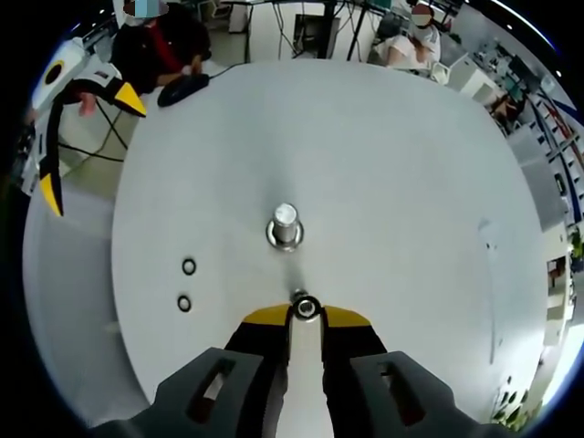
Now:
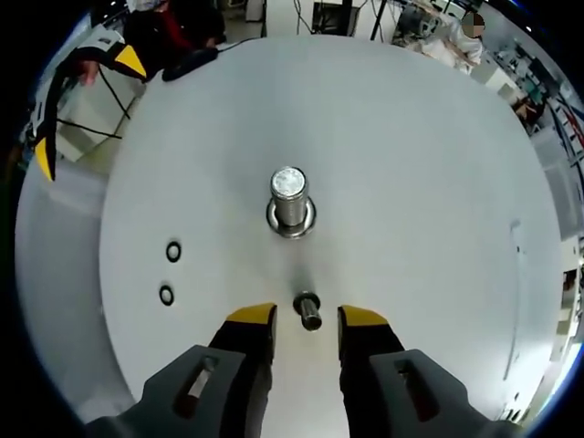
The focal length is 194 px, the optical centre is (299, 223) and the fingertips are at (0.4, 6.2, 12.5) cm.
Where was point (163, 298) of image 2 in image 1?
[181, 306]
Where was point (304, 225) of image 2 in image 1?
[295, 241]
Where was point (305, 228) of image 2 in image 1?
[296, 243]
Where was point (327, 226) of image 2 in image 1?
[313, 240]
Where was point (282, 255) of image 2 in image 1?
[279, 265]
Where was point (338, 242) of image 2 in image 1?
[323, 252]
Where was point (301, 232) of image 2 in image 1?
[293, 246]
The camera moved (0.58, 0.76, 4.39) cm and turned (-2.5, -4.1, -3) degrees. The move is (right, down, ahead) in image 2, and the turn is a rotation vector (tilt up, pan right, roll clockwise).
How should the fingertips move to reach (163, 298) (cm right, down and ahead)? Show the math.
Match in image 1: (181, 306)
Lens distortion: too large to triangulate
Depth ≈ 13.8 cm
Right of the camera ≈ -12.7 cm
Down from the camera ≈ 7.0 cm
From the fingertips = (right, down, depth) − fingertips = (-12.7, 7.0, 13.8) − (0.4, 6.2, 12.5) = (-13.1, 0.8, 1.3) cm
Would closing now pinch that exact spot? no
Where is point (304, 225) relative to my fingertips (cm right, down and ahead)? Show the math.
Match in image 1: (295, 241)
Lens distortion: small
Without the rotation = (295, 241) rotated by (2.5, 4.1, 3) degrees = (308, 233)
Shift in y = 233 − 225 = 8 px, too small to triangulate
Depth ≈ 13.7 cm
Right of the camera = (x − centre x) × depth / focal length = (304 − 299) × 13.7 / 194 = 0.4 cm
Down from the camera = (y − centre y) × depth / focal length = (225 − 223) × 13.7 / 194 = 0.1 cm
From the fingertips = (right, down, depth) − fingertips = (0.4, 0.1, 13.7) − (0.4, 6.2, 12.5) = (0.0, -6.1, 1.2) cm
Would closing now pinch that exact spot? no
